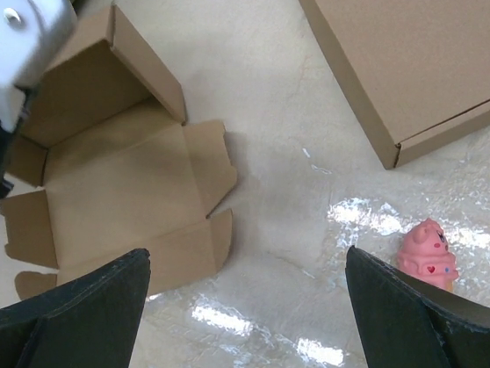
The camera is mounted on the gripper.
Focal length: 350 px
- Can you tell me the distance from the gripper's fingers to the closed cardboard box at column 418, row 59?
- ~6.8 inches
